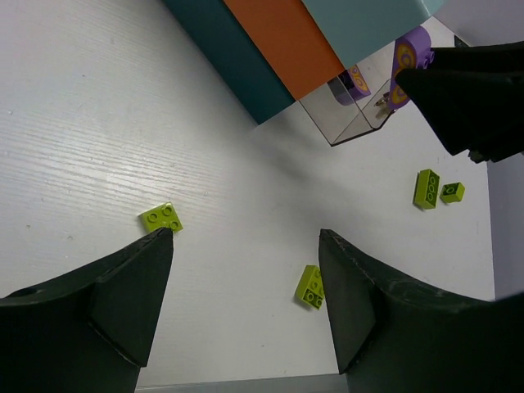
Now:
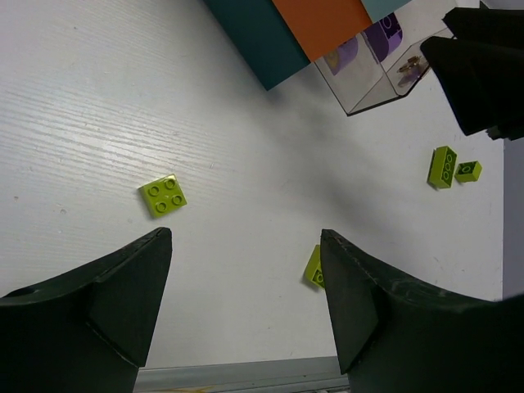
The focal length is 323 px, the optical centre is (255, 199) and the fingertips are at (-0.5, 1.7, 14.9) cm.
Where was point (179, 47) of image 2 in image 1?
[176, 88]
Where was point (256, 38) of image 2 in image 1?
[247, 80]
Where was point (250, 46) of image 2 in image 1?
[241, 86]
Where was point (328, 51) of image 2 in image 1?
[310, 92]
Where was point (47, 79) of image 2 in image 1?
[58, 121]
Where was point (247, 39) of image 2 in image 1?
[239, 81]
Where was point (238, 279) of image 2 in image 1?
[232, 299]
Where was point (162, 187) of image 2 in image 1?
[160, 214]
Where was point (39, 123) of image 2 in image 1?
[50, 159]
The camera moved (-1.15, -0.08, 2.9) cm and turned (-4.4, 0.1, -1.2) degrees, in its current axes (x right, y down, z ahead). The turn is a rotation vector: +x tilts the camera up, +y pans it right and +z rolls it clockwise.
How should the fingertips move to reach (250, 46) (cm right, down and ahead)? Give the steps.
Match in image 1: (241, 86)
Lens distortion: small, but the shift is too small to rely on once the turn is undone
Estimated depth: about 34.7 cm
Right of the camera: about -0.6 cm
Down from the camera: about -16.6 cm
Offset = (right, down, depth) - fingertips = (-0.6, -16.6, 34.7) - (-0.5, 1.7, 14.9) = (-0.1, -18.3, 19.8) cm
Between the fingers? no
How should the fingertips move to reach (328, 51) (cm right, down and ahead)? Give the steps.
Match in image 1: (310, 92)
Lens distortion: small, but the shift is too small to rely on once the turn is undone
Estimated depth: about 29.0 cm
Right of the camera = (x - centre x) * depth / focal length = (328 - 255) * 29.0 / 323 = 6.6 cm
Down from the camera = (y - centre y) * depth / focal length = (51 - 199) * 29.0 / 323 = -13.3 cm
Offset = (right, down, depth) - fingertips = (6.6, -13.3, 29.0) - (-0.5, 1.7, 14.9) = (7.1, -15.0, 14.1) cm
Between the fingers? no
